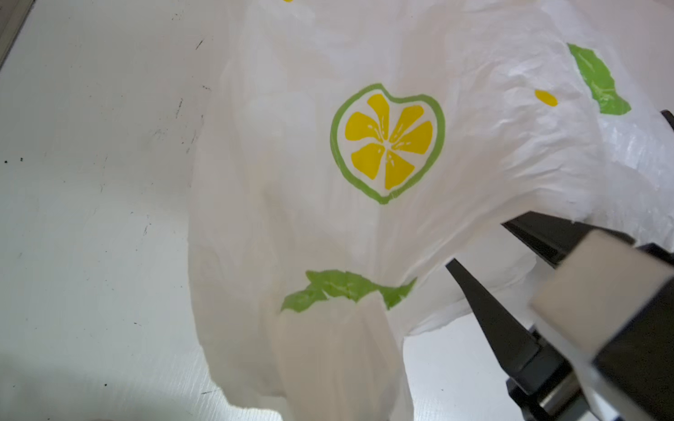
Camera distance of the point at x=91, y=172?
~29.5 cm
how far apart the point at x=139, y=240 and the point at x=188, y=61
~17.5 cm
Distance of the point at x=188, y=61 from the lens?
~32.6 cm
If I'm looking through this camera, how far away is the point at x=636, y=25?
~43.0 cm
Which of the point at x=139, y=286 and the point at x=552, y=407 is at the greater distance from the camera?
the point at x=139, y=286
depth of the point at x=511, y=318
~14.2 cm
